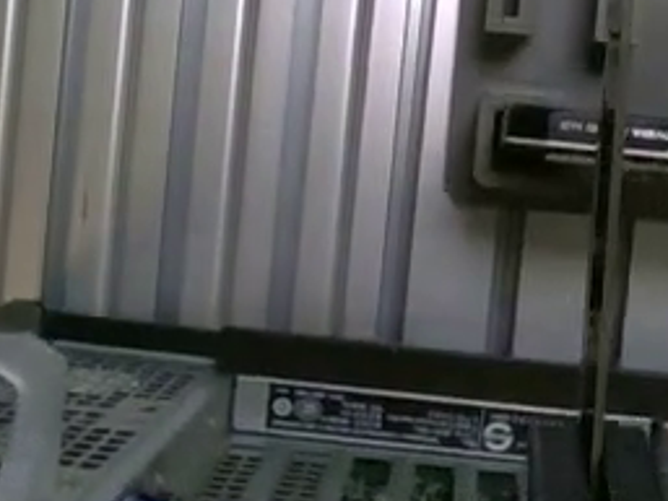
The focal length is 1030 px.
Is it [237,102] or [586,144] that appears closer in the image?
[586,144]

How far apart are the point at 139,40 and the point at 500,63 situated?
0.415ft

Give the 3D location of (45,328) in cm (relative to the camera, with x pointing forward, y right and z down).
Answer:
(37.9, -9.8, 2.6)

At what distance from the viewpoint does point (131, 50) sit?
0.368 m

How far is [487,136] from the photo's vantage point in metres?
0.315

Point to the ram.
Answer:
[617,61]

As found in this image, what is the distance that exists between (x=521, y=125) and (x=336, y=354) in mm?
112

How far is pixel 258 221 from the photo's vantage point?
371 millimetres

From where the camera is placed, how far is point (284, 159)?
1.207ft

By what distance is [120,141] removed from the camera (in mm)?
373

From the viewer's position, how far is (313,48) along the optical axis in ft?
1.187

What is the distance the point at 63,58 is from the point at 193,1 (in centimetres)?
4.9

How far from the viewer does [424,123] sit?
36.1cm

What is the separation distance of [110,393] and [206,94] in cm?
10.8

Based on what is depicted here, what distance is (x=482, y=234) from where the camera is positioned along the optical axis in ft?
1.194

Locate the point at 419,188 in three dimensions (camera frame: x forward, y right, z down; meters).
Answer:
(0.364, 0.031, -0.022)
